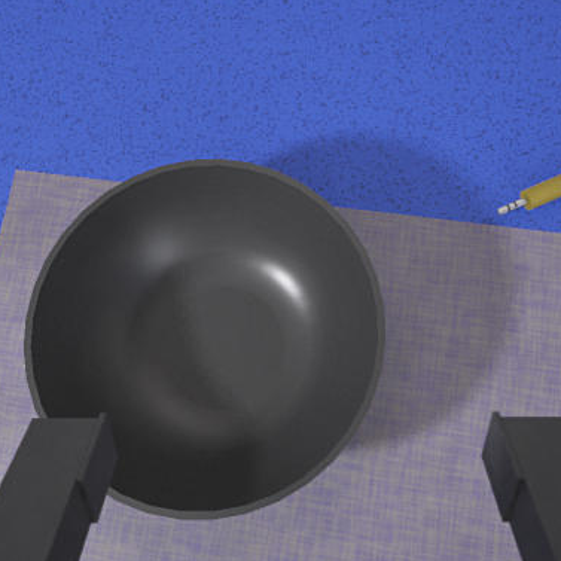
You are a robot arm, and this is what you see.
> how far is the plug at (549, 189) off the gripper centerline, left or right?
11.6 cm right, approximately.
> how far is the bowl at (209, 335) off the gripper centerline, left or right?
4.1 cm left, approximately.
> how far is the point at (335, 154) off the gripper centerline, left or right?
1.9 cm right, approximately.
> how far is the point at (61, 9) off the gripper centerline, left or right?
12.8 cm left, approximately.
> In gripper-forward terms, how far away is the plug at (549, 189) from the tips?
Roughly 17.7 cm.
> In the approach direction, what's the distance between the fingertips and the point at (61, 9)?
Roughly 28.1 cm ahead of the tips.
